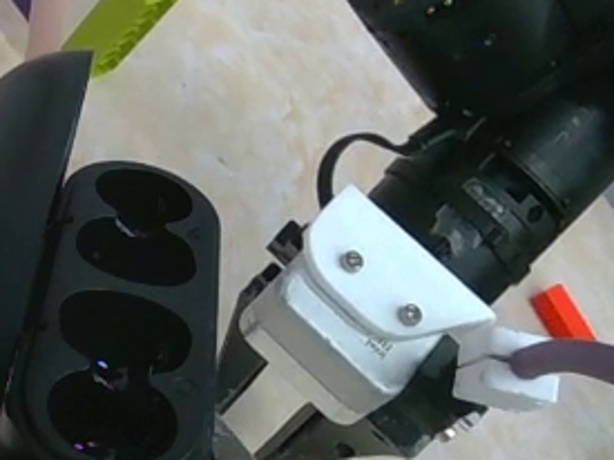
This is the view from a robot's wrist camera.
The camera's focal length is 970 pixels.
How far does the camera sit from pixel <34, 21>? About 35.5 centimetres.
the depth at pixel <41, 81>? About 12.5 centimetres.
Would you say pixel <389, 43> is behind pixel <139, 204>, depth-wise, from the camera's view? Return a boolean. True
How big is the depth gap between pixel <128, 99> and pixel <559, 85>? About 17.2 centimetres.
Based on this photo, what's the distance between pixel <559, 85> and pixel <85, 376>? About 25.4 centimetres.
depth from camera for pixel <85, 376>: About 10.3 centimetres.
